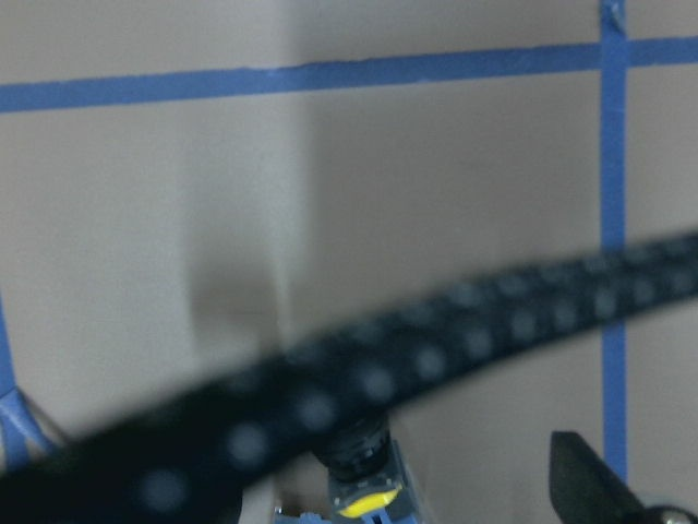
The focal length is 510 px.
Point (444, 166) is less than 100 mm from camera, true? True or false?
false
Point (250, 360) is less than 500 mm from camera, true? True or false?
true
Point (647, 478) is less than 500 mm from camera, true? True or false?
true
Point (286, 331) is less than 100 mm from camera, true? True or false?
false
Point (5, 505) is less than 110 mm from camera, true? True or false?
false
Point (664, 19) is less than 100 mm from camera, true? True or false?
false
